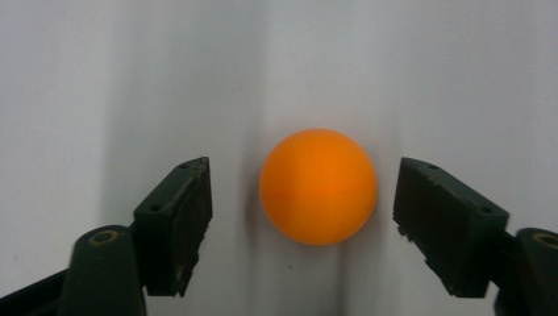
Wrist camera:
**Question:** What depth does the camera see point (249, 281) at?
**Answer:** 12 centimeters

**Question:** What depth does the camera see point (379, 19) at?
**Answer:** 12 centimeters

**Question:** What depth does the camera see point (107, 30) at?
**Answer:** 14 centimeters

**Question:** What depth does the camera see point (116, 194) at?
**Answer:** 13 centimeters

**Question:** What depth does the camera see point (221, 278) at?
**Answer:** 12 centimeters

**Question:** What depth does the camera see point (408, 233) at?
**Answer:** 9 centimeters

